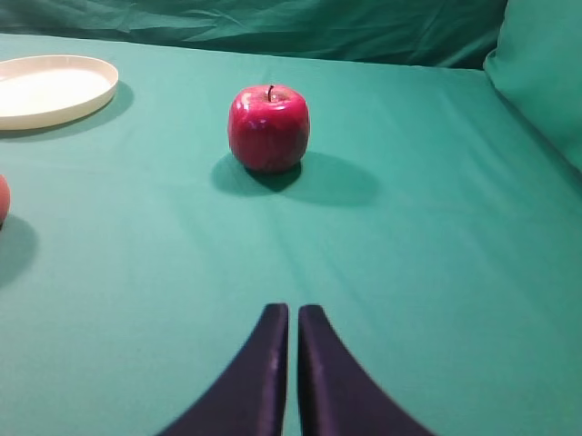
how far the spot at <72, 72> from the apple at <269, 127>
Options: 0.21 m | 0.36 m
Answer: 0.36 m
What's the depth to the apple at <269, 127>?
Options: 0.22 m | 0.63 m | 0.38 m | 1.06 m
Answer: 0.38 m
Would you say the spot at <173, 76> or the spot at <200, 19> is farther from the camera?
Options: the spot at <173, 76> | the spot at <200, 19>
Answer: the spot at <200, 19>
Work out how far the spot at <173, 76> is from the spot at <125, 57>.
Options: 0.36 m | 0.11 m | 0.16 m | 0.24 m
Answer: 0.11 m
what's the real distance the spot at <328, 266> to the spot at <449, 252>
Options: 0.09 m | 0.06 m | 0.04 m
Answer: 0.09 m
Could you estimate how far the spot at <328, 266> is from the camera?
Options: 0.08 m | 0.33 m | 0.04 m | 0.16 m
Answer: 0.33 m
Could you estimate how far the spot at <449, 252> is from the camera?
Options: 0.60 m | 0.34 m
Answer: 0.34 m
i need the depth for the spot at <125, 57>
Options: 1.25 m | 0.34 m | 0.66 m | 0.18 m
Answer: 0.66 m
